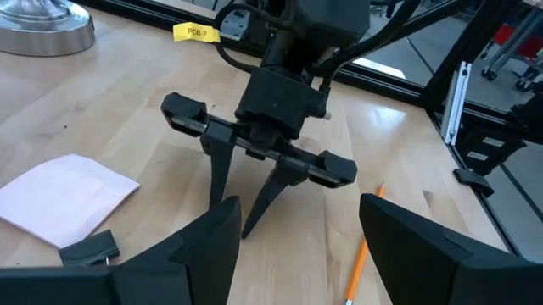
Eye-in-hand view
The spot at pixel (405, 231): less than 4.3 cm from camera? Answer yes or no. No.
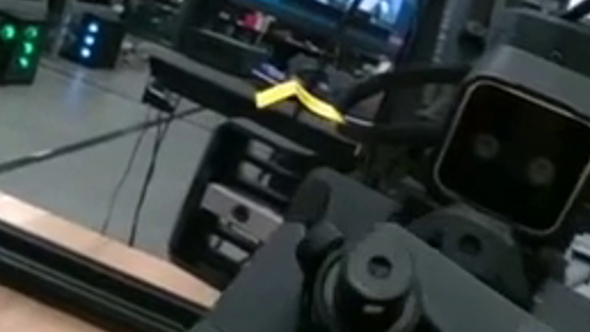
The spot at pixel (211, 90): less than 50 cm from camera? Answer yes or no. No.
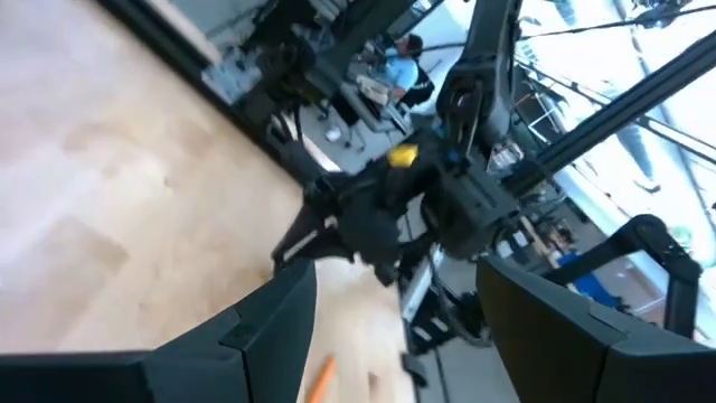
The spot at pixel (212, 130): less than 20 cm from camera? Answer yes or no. No.
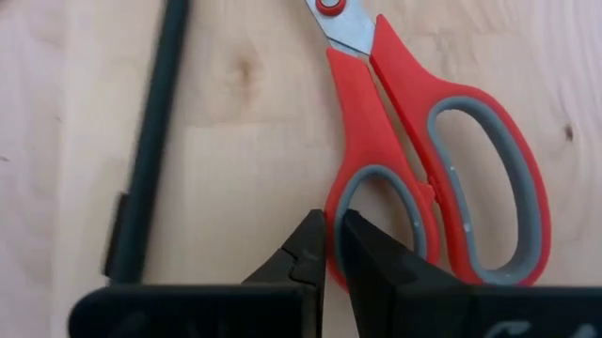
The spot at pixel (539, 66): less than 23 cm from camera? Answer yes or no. Yes.
